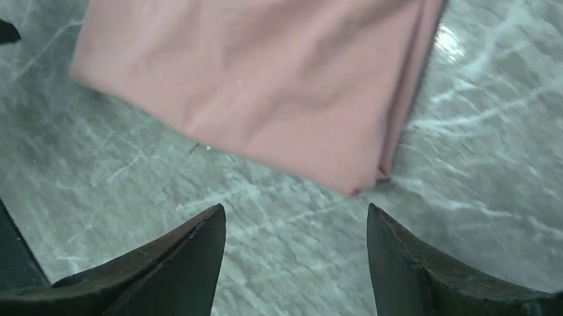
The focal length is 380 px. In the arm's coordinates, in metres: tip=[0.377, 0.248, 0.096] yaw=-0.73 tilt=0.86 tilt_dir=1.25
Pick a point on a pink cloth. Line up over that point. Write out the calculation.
Pink cloth: pixel (279, 51)
Where the gripper would land: (340, 194)
Error right in the picture ≈ -0.039 m
Error up in the picture ≈ 0.077 m
Picture right, in the arm's axes = (cos(yaw), sin(yaw)) = (cos(-0.73), sin(-0.73)) = (0.745, -0.667)
Picture up, in the arm's axes = (-sin(yaw), cos(yaw)) = (0.667, 0.745)
Move = error right × picture right + error up × picture up = -0.039 × (0.745, -0.667) + 0.077 × (0.667, 0.745) = (0.022, 0.083) m
Goal = tip + move = (0.377, 0.248) + (0.022, 0.083) = (0.399, 0.331) m
Length of the move = √(0.022² + 0.083²) = 0.086 m
Lined up to begin with (within 0.02 m)? 0.086 ≥ 0.02, so no
